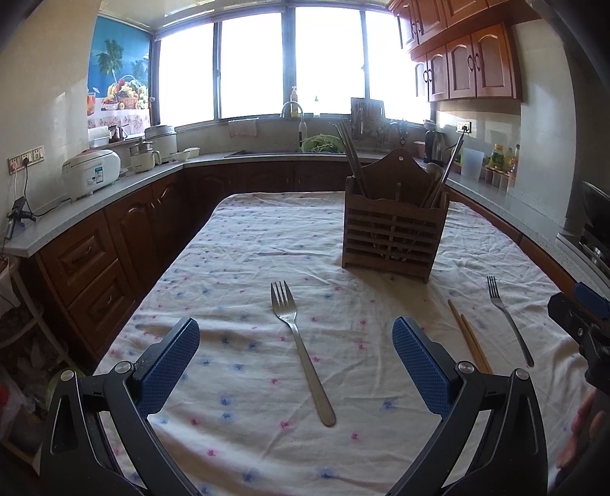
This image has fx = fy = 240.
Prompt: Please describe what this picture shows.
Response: The picture shows a kitchen with wooden cabinets and bright windows, where a cloth-covered table holds two forks, a pair of chopsticks and a brown utensil holder, with gripper jaws in the foreground.

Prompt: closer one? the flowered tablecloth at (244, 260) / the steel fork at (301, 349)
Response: steel fork

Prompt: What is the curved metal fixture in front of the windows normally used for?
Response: Dispensing water

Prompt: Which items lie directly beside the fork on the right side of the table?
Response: A pair of chopsticks

